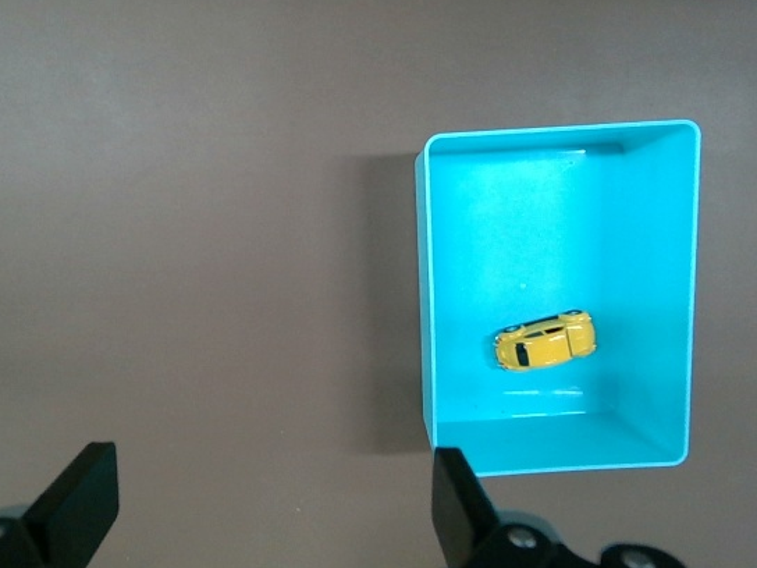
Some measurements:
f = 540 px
I'm curious, is the yellow car narrower than 10 centimetres?
Options: Yes | No
Answer: Yes
To get to the yellow car, does the teal bin at (542,222) need to travel up or down in the frame?
Options: up | down
Answer: down
Would moving the teal bin at (542,222) left or right bring it to the horizontal centre of the image?
Options: right | left
Answer: left
